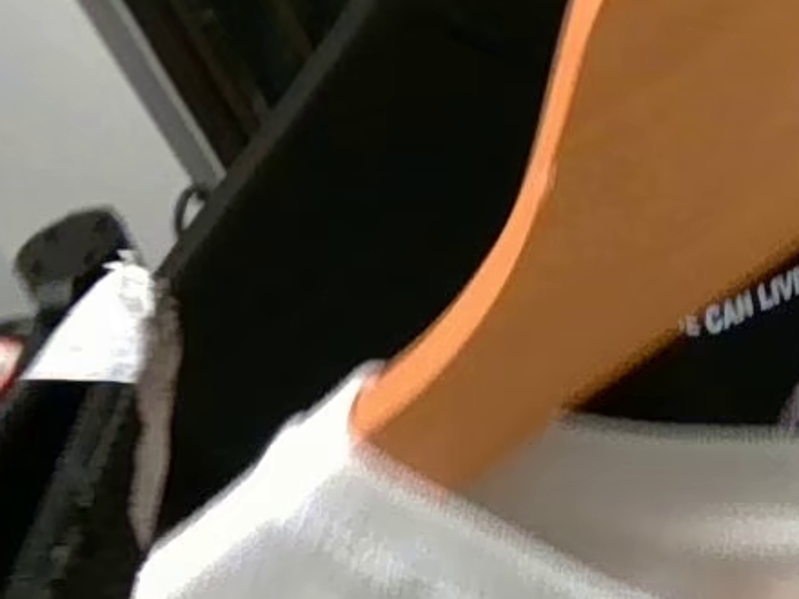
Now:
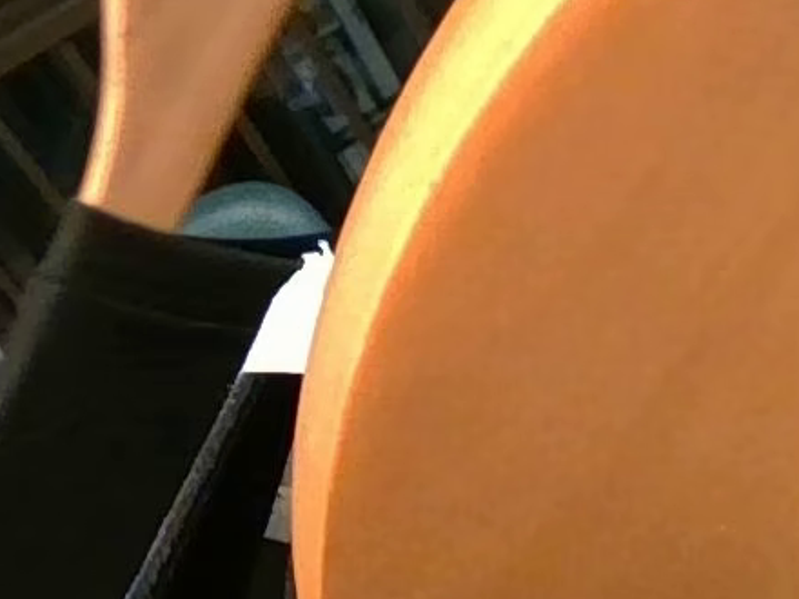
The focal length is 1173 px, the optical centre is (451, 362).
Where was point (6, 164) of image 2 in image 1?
out of view
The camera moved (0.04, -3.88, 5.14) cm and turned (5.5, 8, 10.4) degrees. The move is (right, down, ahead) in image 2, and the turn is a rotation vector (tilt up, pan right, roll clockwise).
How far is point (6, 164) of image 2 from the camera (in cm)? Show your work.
In image 1: out of view, so can't triangulate
Depth by eye ≈ 143.4 cm
